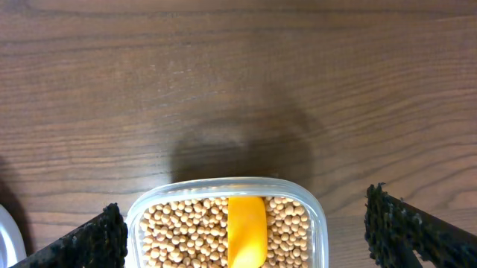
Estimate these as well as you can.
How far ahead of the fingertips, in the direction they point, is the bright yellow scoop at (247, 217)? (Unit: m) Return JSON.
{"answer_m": 0.072}
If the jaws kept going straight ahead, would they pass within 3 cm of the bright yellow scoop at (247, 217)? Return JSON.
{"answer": false}
